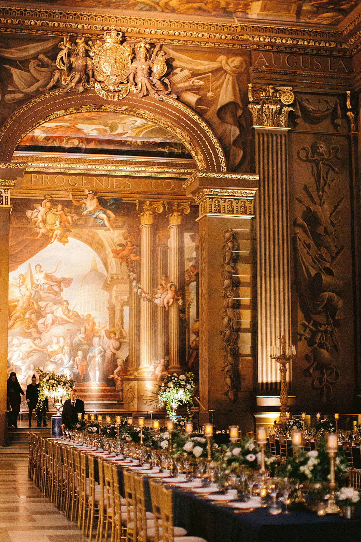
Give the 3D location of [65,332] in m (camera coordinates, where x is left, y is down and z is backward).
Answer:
(4.06, 2.14, -28.42)

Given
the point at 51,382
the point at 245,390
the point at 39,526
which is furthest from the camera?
the point at 51,382

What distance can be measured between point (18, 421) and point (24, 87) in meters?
12.3

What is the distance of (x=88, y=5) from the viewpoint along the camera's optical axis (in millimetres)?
19925

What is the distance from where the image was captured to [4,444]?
19.0 m

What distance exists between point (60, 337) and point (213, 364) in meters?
10.1

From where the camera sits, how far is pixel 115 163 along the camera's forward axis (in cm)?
2903

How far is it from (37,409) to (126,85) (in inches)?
454

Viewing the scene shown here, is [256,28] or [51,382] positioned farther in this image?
[51,382]

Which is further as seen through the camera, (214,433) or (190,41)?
(190,41)

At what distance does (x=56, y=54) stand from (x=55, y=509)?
12035 millimetres

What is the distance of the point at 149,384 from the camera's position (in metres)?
28.3

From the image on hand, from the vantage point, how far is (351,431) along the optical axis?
15338mm

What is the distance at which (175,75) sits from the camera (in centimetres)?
2058

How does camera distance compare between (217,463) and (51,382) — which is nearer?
(217,463)

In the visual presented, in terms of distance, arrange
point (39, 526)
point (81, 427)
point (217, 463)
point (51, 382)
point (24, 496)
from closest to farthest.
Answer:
point (217, 463)
point (39, 526)
point (24, 496)
point (81, 427)
point (51, 382)

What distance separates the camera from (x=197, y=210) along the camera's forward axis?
29758 millimetres

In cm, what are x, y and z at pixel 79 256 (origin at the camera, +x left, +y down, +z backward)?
(361, -51, -2899)

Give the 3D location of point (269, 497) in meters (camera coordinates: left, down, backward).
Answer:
(-0.69, 1.75, -6.26)

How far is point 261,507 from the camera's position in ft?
20.7

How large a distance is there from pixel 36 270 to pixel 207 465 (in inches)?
836

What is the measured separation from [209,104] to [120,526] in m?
14.2

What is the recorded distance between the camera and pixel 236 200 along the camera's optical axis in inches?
799
